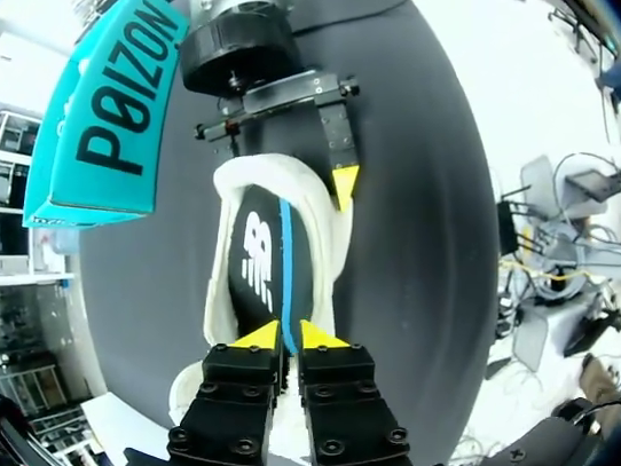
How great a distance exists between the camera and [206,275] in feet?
0.836

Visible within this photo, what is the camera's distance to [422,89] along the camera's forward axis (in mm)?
204

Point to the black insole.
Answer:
(257, 252)

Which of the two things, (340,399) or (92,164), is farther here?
(92,164)

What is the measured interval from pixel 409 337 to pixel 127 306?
0.399m

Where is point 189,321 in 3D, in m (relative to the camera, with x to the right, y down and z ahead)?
(-0.149, 0.111, 0.261)

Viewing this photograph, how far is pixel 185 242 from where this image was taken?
264 mm

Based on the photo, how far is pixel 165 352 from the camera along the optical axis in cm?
27.2

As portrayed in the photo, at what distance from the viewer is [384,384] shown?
8.04 inches

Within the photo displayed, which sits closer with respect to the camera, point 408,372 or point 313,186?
point 313,186

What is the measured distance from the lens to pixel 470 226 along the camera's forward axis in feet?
0.630

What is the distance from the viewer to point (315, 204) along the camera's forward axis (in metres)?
0.145

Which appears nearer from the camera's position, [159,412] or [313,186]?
[313,186]

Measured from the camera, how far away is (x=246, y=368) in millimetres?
74

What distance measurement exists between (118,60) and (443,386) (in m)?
0.553

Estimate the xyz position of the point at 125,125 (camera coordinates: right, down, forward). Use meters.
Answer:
(-0.233, -0.139, 0.219)

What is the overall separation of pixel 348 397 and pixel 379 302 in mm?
150

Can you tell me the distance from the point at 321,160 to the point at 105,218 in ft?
0.992
